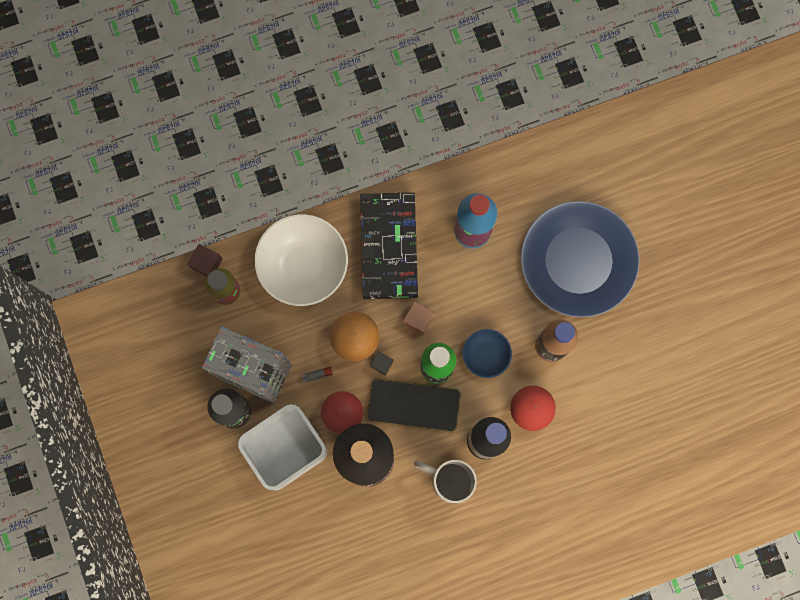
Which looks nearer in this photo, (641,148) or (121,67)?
(641,148)

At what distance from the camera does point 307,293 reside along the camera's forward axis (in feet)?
6.711

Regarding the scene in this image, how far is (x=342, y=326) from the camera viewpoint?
197.9 centimetres

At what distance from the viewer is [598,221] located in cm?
206.8

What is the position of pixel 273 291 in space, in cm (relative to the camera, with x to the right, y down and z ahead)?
(-20.7, -1.4, 202.2)

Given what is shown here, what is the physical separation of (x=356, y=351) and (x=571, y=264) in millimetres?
392

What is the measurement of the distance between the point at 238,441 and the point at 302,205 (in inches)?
43.48

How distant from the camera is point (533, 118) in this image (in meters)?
3.058

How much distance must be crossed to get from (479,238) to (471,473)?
1.231 feet

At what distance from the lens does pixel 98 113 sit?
3.058m

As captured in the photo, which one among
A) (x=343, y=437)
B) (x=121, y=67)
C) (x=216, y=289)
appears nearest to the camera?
(x=343, y=437)

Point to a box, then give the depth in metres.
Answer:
(247, 364), 1.871 metres

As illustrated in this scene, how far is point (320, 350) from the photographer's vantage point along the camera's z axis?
204.3 cm

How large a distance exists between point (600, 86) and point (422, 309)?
4.184 feet

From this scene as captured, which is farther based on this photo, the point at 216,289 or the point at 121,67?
the point at 121,67

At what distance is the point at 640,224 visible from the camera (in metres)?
2.078

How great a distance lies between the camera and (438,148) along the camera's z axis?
304.6cm

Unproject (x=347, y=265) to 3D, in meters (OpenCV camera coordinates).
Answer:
(-0.088, -0.058, 2.066)
